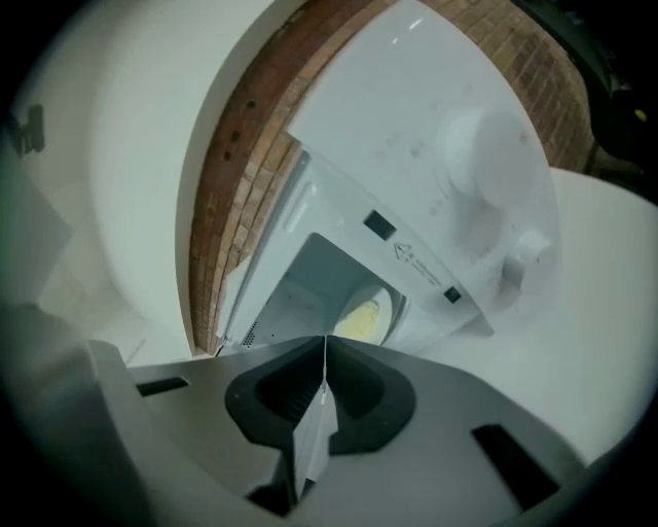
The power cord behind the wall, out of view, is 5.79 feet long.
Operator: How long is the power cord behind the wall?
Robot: The power cord behind the wall is 5.79 feet long.
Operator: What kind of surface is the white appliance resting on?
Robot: A smooth white surface
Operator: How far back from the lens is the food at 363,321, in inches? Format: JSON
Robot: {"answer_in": 11.4}
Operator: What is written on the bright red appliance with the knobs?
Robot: The appliance is white, not red.
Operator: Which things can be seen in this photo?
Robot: A white appliance with round knobs and an open compartment, a pale dish with something yellow in it, brick-patterned surfaces and a gripper.
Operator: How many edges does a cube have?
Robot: Twelve edges
